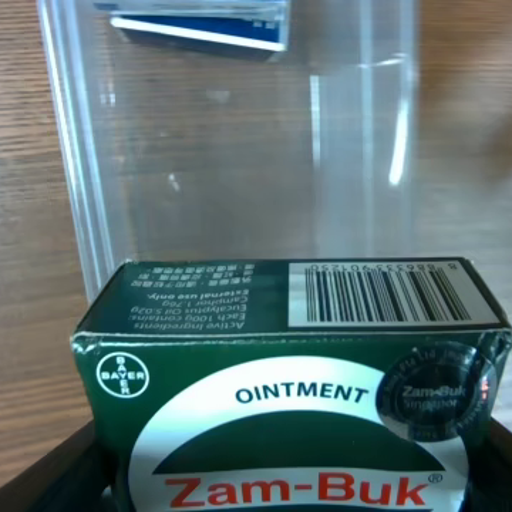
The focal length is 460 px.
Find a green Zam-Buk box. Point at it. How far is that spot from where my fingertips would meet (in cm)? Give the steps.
Where the fingertips would meet: at (294, 420), depth ≈ 9.5 cm
Green Zam-Buk box: at (292, 377), depth ≈ 6.7 cm
Forward = object depth - fingertip depth = 6.7 - 9.5 = -2.8 cm
Right of the fingertips ≈ 0.0 cm
Down from the fingertips ≈ -1.6 cm
Distance = √(forward² + right² + down²) = √((-2.8)² + 0.0² + (-1.6)²) = 3.2 cm
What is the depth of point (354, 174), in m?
0.29
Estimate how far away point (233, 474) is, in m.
0.07
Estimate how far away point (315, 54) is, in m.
0.27
